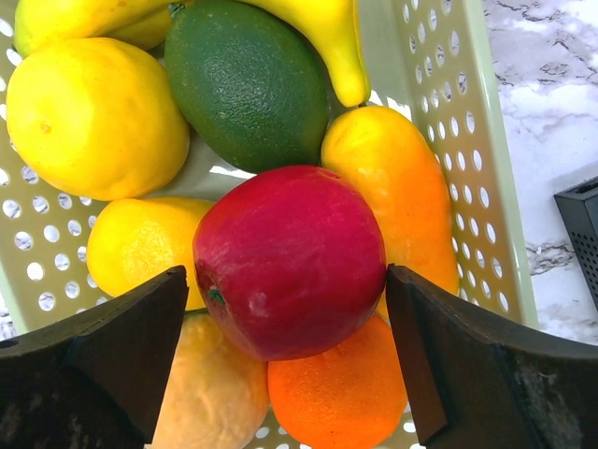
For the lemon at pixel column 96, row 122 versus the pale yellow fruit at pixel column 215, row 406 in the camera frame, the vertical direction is up.
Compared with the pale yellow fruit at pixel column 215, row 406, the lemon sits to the left in the photo.
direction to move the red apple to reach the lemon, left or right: left
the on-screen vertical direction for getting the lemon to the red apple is down
